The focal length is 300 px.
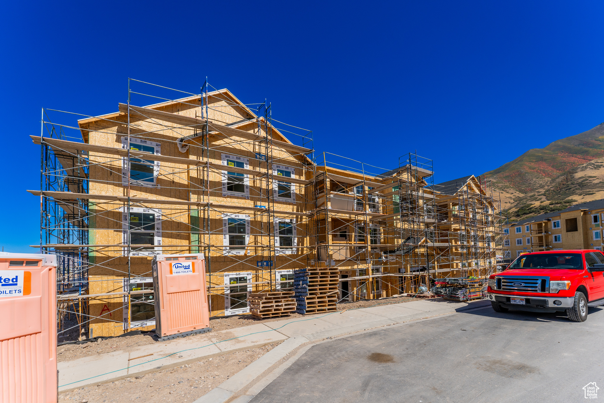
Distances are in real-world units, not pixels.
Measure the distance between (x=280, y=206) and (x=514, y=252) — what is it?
183 ft

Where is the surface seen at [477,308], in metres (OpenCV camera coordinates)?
(7.51, 4.59, 12.98)

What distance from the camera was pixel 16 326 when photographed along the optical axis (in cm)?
409

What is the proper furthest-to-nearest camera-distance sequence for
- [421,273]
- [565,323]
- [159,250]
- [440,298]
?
1. [421,273]
2. [440,298]
3. [159,250]
4. [565,323]

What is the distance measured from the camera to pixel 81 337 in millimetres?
11828

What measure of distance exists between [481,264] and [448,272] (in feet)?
18.8

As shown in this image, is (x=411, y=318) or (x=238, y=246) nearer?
(x=411, y=318)

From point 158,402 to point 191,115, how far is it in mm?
13029

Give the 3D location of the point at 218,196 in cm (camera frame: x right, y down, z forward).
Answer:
(-414, -25, 1500)

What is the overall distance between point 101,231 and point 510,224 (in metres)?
60.0

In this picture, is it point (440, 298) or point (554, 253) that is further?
point (440, 298)

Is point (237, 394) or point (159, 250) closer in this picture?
point (237, 394)

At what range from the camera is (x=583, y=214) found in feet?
141

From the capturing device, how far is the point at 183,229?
45.4ft

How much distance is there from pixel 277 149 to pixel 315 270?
776cm

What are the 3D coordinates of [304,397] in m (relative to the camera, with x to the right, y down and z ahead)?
(0.04, 3.31, 5.11)

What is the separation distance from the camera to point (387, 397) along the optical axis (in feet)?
16.3

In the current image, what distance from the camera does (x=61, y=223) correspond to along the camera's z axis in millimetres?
14234

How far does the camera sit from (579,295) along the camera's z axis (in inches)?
373

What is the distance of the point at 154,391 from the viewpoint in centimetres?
554

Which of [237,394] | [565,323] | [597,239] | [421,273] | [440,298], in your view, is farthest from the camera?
[597,239]

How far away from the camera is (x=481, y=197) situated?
29125 mm

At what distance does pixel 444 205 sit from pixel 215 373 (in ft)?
90.2
